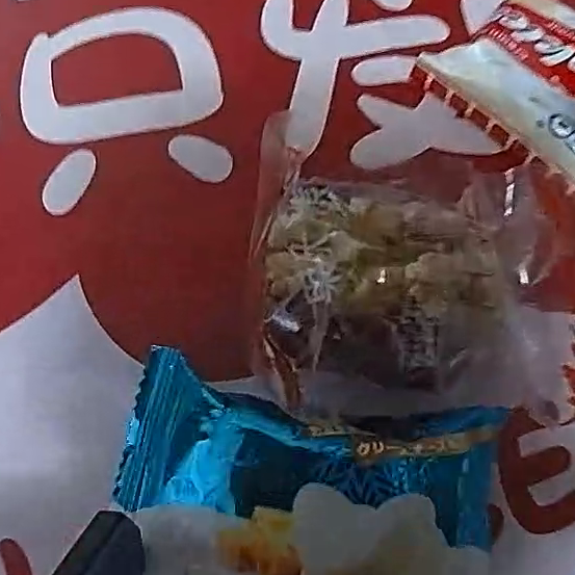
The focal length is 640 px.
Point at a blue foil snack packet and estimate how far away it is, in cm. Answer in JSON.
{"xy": [361, 522], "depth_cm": 11.7}
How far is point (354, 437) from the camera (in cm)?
12.0
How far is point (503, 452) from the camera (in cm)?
14.7
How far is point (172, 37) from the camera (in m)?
0.165
